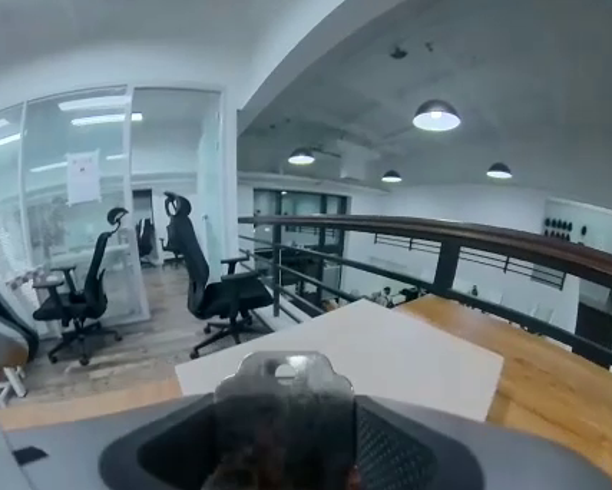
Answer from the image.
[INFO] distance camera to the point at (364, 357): 22 centimeters.
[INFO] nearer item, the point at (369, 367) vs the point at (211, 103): The point at (369, 367).
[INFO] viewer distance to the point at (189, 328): 177 centimeters.
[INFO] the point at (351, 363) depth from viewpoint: 21 centimeters.
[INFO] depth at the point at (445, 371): 19 centimeters.
